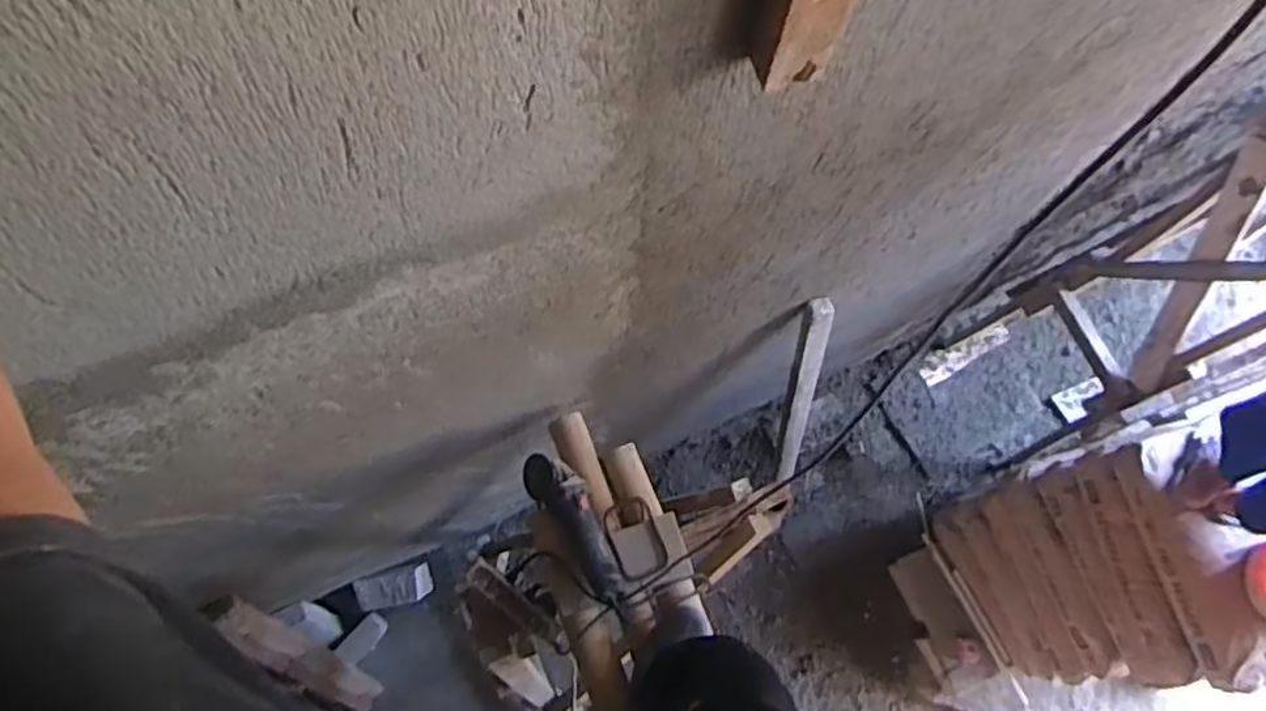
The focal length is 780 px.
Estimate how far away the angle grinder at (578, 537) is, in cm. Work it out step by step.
Edge pixels: (529, 455), (620, 597)
Real size ≈ 30.3 cm
Size in the image = √((620 − 529)² + (597 − 455)²) = 169 px
Depth = focal length × real size / size in the image = 780 × 30.3 / 169 = 139.8 cm
